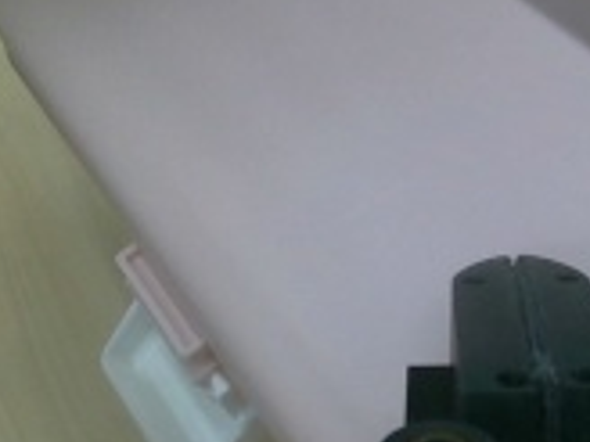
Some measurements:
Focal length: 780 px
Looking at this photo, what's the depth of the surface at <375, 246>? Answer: Its depth is about 13.0 cm.
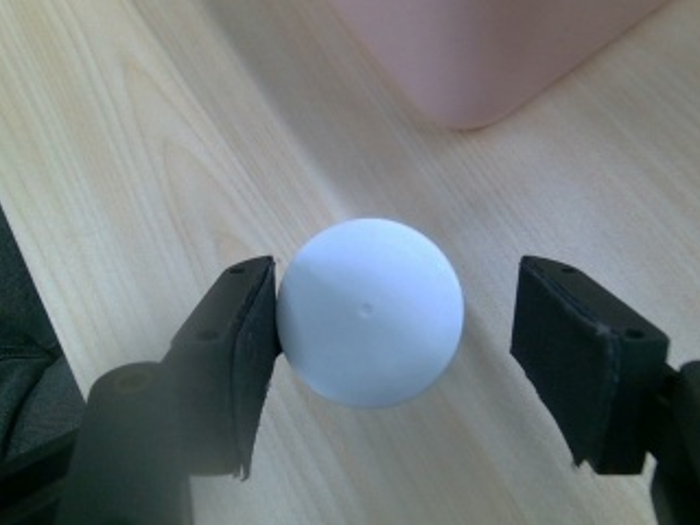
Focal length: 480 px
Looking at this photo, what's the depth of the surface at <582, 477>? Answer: Its depth is about 13.9 cm.
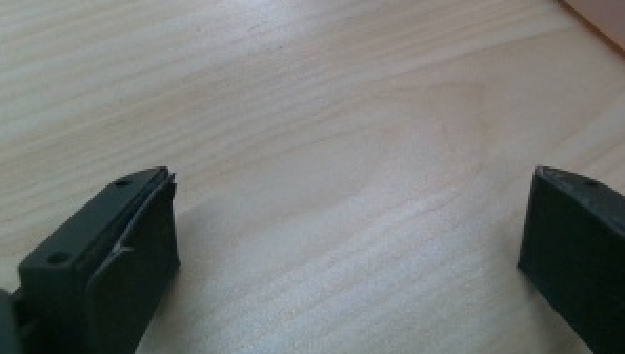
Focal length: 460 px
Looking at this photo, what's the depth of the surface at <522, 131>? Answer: Its depth is about 12.2 cm.
